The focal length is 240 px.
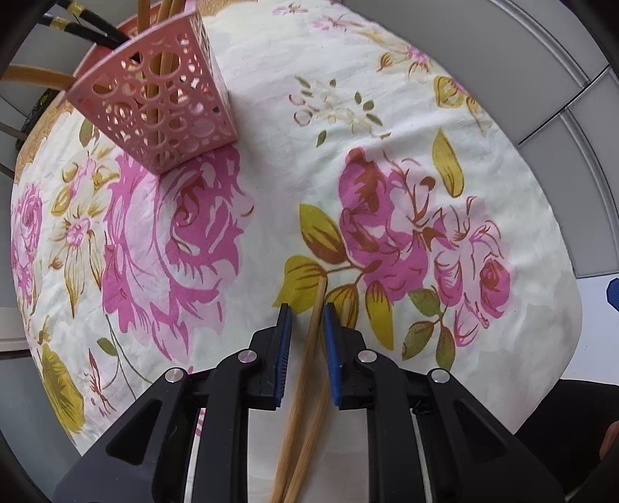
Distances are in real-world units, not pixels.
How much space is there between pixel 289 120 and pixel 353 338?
0.455ft

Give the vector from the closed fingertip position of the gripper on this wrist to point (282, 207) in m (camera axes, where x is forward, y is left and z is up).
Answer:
(0.004, 0.015, 0.061)

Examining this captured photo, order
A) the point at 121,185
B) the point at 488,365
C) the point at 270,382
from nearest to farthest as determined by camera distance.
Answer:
the point at 270,382, the point at 488,365, the point at 121,185

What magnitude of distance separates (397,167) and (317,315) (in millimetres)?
102

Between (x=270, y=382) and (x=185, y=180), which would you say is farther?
(x=185, y=180)

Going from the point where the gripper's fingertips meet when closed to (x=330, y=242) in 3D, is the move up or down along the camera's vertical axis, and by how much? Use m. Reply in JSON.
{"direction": "up", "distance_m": 0.041}

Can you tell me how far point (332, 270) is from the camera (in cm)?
12.9

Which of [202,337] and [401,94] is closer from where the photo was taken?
[202,337]

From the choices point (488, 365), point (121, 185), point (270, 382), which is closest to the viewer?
point (270, 382)

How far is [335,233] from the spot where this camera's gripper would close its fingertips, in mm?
48

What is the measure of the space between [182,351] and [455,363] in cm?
16.9

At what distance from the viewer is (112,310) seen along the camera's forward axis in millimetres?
126

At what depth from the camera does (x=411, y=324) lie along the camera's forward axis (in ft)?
0.40

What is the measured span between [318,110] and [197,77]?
0.09 meters

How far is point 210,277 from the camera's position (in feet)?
0.42

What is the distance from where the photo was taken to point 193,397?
0.06 metres

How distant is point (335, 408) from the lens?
0.12m

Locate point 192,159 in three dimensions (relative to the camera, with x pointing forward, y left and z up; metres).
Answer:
(0.141, 0.081, 0.064)

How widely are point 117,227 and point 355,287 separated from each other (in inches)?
6.77

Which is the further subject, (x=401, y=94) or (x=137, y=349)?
(x=401, y=94)

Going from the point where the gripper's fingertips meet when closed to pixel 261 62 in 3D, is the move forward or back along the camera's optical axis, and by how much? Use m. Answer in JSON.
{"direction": "forward", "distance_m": 0.025}

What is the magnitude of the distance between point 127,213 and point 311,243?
5.37 inches

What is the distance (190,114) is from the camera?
0.337 ft

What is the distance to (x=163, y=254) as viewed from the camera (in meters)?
0.13

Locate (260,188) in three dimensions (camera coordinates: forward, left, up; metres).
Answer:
(0.137, 0.029, 0.038)

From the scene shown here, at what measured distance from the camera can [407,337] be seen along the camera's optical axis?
12.2 centimetres

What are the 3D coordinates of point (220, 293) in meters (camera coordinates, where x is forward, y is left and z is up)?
(0.127, 0.050, -0.023)
